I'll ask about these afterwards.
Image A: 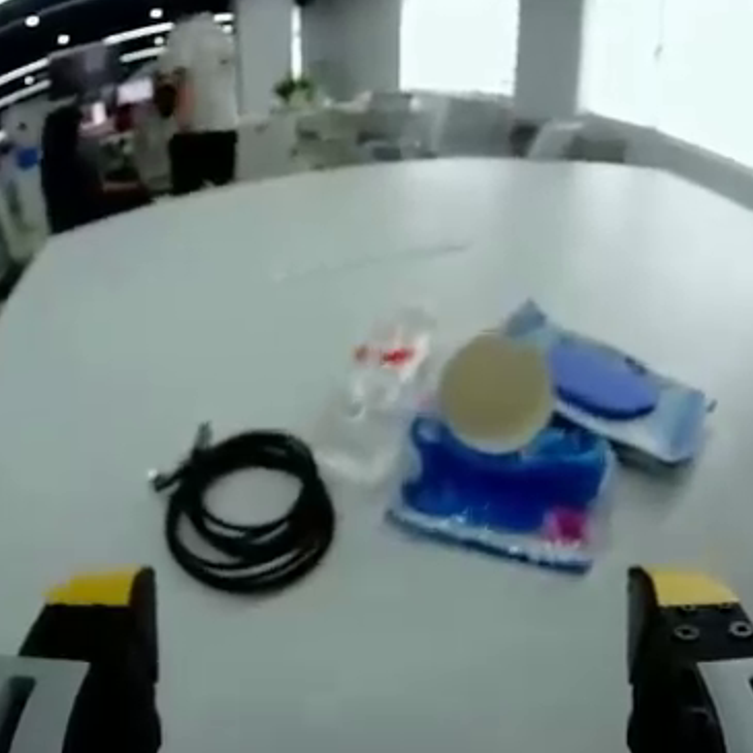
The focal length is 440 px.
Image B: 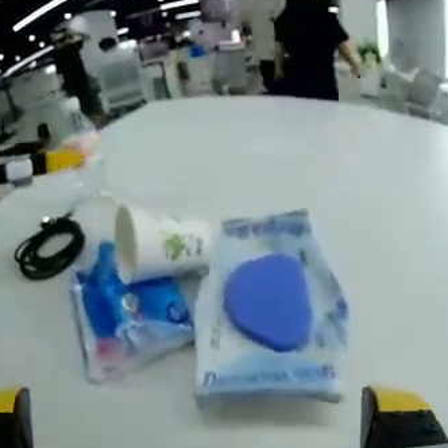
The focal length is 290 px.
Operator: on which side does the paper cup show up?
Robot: left
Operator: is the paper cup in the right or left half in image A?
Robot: right
